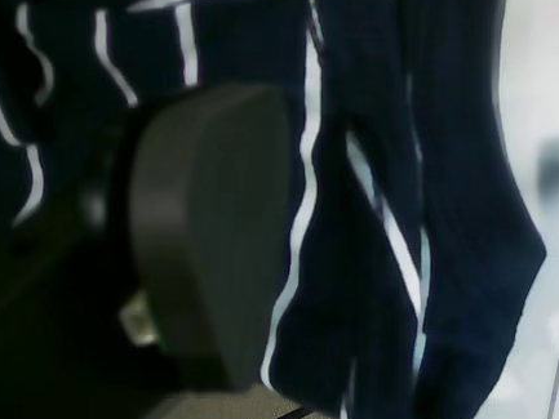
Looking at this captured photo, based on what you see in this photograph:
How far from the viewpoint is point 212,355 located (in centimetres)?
8.8

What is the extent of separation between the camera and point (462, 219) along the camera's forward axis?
0.497 feet

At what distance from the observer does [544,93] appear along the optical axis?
0.467 ft

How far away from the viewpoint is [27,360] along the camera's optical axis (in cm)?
7.3

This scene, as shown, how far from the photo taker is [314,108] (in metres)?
0.158

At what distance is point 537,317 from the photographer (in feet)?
0.524

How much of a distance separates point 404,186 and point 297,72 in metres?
0.034

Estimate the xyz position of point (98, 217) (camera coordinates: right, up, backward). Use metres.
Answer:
(-0.018, -0.001, -0.080)

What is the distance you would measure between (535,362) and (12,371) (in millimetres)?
127

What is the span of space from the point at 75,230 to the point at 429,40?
0.286 ft

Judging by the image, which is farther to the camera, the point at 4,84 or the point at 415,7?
the point at 4,84

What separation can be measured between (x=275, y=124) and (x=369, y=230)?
63 mm

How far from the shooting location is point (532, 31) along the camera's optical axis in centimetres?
14.0

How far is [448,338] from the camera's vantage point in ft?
0.514

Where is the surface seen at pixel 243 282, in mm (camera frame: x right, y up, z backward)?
(-4, -9, -93)

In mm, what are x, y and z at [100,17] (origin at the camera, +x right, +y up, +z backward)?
(-39, 44, -179)

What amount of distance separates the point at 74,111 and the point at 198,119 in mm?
116

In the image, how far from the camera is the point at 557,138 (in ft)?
0.473

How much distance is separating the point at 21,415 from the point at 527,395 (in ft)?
0.426
